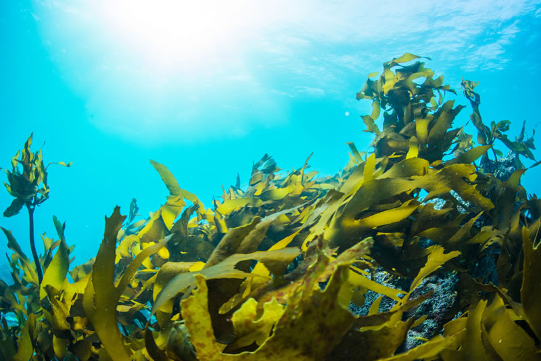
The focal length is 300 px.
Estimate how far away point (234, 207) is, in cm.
123.4
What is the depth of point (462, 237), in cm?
86.0
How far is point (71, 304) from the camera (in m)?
0.854
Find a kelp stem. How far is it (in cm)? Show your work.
Location: (33, 243)
Edges: (27, 203), (40, 284)
Size in the image = sqrt((40 - 27)^2 + (284 - 203)^2) = 82 px
Actual size: about 35.0 cm
Depth = focal length * actual size / size in the image = 300 * 35.0 / 82 = 128.0 cm
